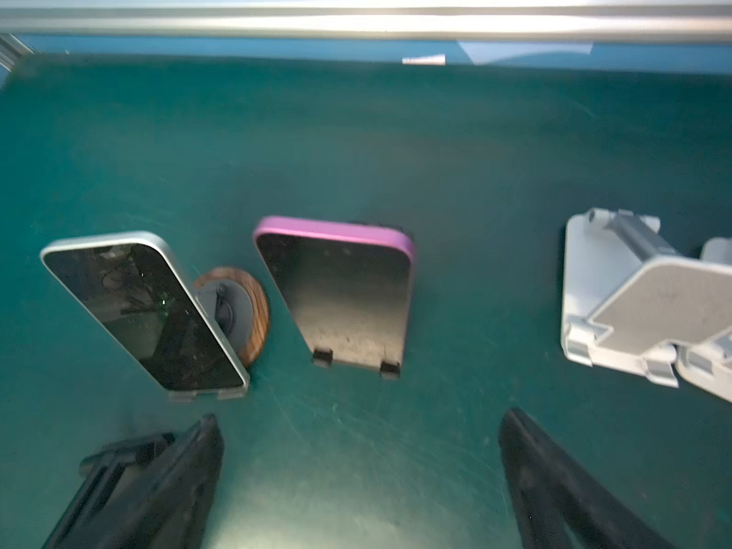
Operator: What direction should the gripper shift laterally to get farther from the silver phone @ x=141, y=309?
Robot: right
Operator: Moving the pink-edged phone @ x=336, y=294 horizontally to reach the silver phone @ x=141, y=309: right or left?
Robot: left
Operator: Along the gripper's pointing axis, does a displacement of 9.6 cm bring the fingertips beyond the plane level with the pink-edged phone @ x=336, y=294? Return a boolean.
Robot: true
